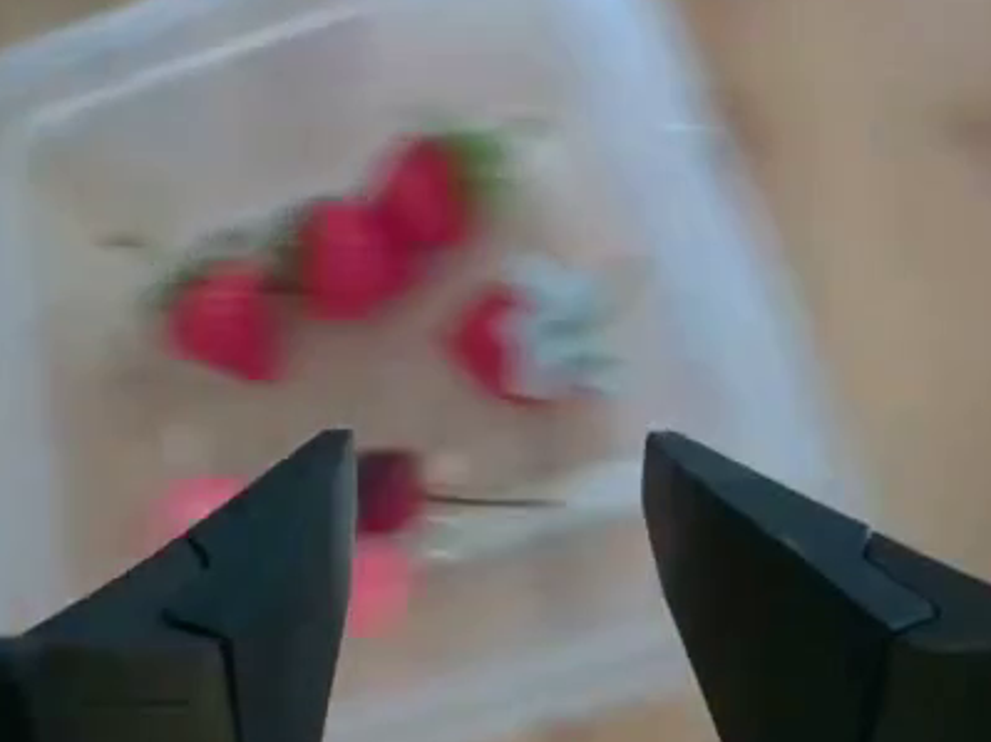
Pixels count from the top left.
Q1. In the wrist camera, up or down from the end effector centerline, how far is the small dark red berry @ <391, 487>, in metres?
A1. 0.052 meters down

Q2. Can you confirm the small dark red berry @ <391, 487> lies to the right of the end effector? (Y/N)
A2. N

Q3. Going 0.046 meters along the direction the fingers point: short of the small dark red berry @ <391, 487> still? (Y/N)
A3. Y

